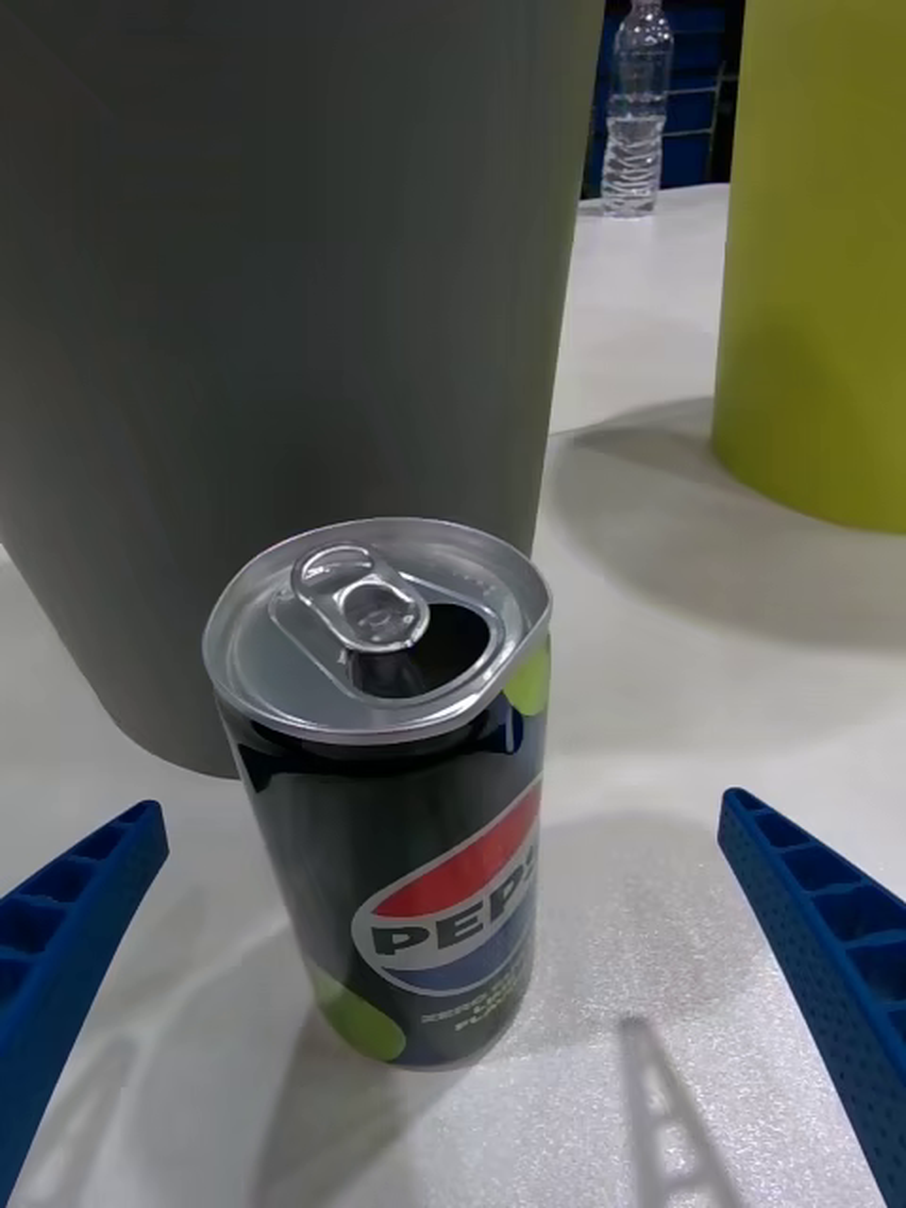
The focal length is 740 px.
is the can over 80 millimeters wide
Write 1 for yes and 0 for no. 0
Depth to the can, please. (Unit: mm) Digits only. 101
